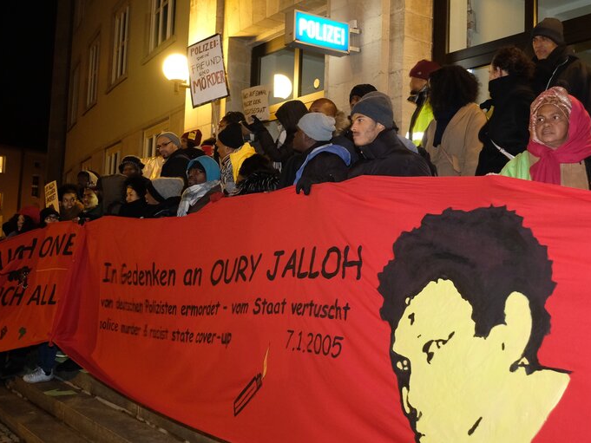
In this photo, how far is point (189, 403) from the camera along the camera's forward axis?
514 cm

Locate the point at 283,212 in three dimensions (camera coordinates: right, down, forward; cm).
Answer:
(-8, -6, 471)

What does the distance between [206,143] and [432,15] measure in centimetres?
346

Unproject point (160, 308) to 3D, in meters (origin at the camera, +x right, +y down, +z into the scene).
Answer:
(-1.05, 0.68, 5.86)

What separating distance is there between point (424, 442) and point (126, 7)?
20.2m

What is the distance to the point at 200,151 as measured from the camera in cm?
939

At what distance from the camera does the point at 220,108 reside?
13545 millimetres

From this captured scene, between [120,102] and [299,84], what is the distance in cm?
941

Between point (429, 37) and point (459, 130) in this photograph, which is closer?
point (459, 130)

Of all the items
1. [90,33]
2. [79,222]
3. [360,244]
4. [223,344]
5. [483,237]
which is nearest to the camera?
[483,237]

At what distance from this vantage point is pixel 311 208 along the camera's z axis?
4454 millimetres

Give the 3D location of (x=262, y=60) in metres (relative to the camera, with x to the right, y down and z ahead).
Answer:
(-0.60, -2.96, 13.61)

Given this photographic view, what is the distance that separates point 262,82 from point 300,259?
970 cm

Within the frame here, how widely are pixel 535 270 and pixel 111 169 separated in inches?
775

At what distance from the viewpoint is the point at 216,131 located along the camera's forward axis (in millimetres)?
11309

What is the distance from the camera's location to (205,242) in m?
5.51

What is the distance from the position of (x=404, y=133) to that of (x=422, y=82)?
2.37 m

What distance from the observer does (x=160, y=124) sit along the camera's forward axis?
17264mm

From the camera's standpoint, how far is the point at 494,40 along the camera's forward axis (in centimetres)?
863

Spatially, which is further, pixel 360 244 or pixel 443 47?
pixel 443 47

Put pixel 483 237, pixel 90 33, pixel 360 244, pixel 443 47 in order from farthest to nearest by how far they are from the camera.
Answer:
pixel 90 33, pixel 443 47, pixel 360 244, pixel 483 237

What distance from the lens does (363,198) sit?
4.05 m

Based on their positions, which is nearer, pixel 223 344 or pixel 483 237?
pixel 483 237
